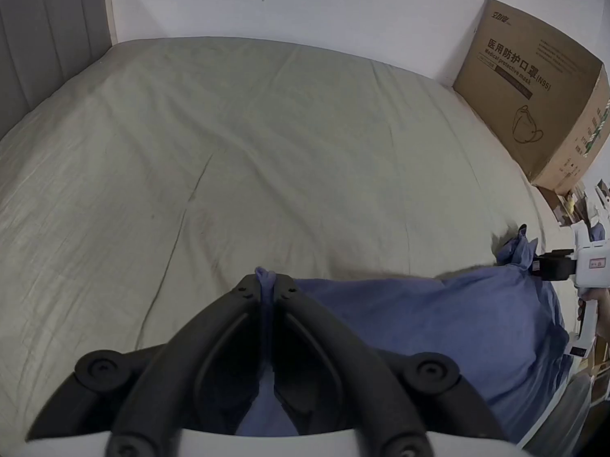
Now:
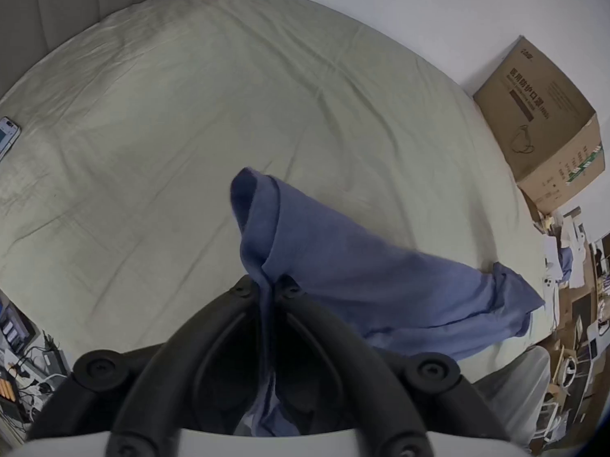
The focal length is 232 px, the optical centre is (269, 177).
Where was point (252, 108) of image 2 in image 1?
[87, 280]
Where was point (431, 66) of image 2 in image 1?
[394, 69]
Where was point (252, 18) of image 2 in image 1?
[133, 97]
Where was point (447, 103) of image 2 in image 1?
[425, 116]
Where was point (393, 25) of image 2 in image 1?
[336, 34]
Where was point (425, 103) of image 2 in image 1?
[391, 135]
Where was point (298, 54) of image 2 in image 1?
[174, 141]
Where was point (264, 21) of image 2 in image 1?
[146, 96]
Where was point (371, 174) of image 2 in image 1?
hidden
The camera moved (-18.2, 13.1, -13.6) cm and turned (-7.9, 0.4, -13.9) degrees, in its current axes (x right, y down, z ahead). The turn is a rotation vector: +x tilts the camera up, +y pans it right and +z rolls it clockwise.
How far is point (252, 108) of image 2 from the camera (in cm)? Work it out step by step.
In image 1: (87, 280)
Lens distortion: too large to triangulate
Estimated depth ≈ 31.9 cm
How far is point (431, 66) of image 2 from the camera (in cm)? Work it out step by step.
In image 1: (394, 69)
Lens distortion: too large to triangulate
Estimated depth ≈ 80.9 cm
